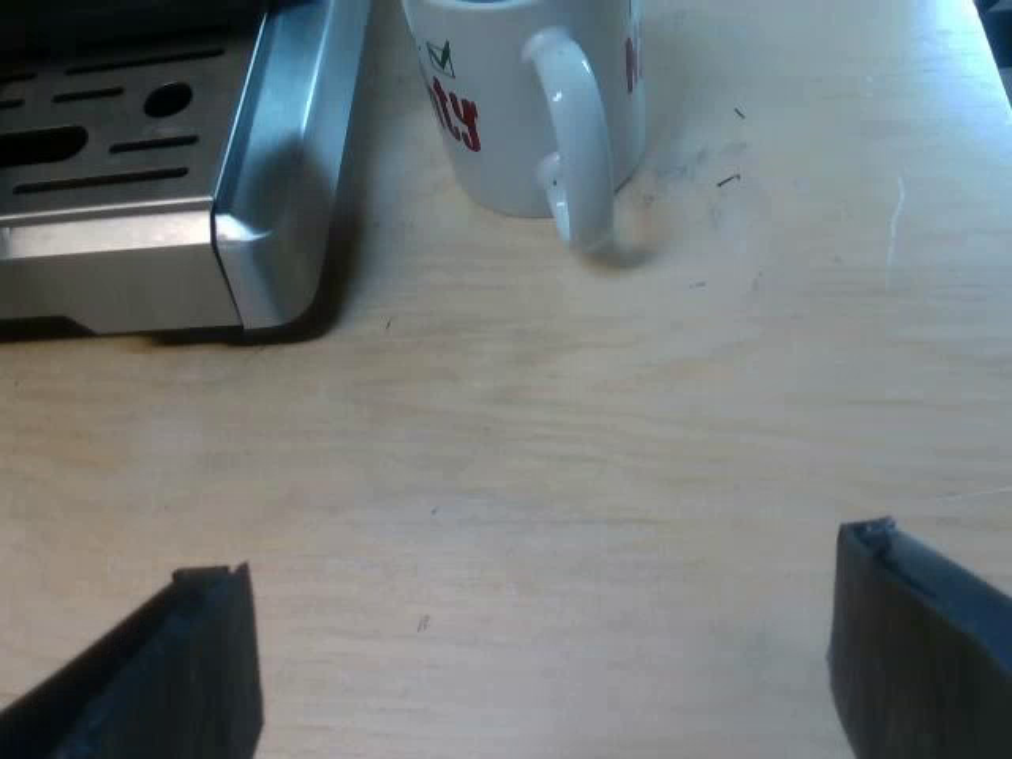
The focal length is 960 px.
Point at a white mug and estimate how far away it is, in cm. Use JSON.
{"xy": [514, 103], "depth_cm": 33.2}
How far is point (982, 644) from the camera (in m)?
0.079
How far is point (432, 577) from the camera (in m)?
0.304
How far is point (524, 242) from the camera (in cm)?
37.6
